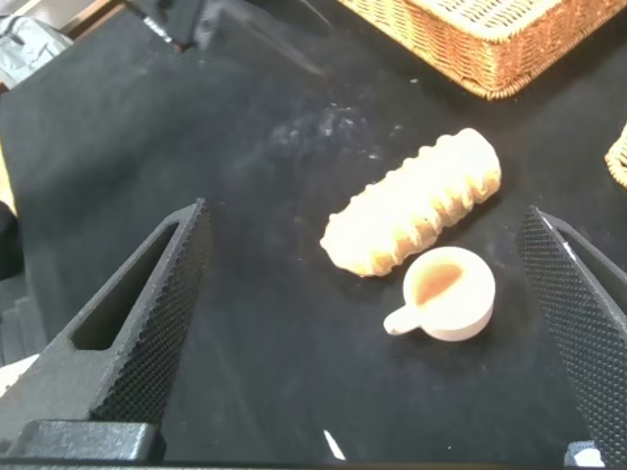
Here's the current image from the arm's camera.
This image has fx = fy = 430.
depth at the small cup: 29.6 centimeters
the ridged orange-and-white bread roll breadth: 6.5 centimeters
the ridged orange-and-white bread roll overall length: 14.3 centimeters
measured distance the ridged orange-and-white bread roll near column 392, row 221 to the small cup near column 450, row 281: 5.8 centimeters
